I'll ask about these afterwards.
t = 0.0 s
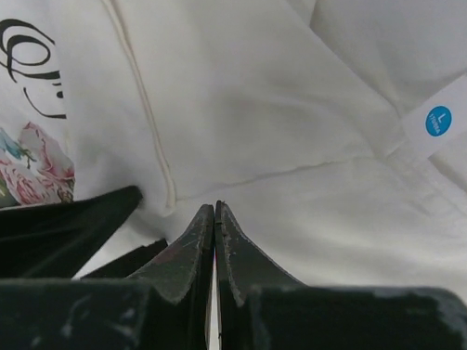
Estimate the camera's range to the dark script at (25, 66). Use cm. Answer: Around 20.2cm.
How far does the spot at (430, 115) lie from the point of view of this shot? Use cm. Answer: Around 11.4cm.
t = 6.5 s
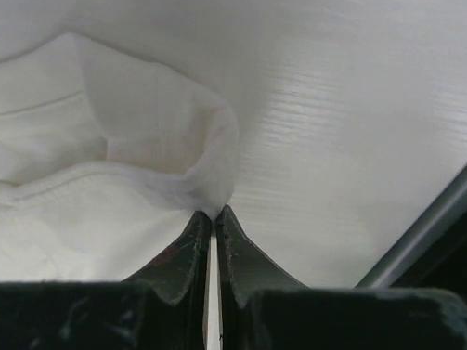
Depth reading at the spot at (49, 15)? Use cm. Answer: Around 10.2cm.
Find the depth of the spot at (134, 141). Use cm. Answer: Around 13.1cm.
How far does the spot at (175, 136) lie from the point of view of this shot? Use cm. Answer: Around 12.9cm.
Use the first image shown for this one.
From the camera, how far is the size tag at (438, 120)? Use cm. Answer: Around 11.4cm.
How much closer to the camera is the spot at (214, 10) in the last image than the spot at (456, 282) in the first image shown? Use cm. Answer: 4.5cm.
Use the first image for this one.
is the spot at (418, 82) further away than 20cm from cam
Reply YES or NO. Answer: NO.
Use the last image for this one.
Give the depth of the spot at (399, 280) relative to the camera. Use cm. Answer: Around 20.5cm.
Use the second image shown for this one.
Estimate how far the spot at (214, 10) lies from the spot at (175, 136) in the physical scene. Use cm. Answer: Around 4.6cm.
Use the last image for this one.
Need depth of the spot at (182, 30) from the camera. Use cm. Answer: Around 10.3cm.
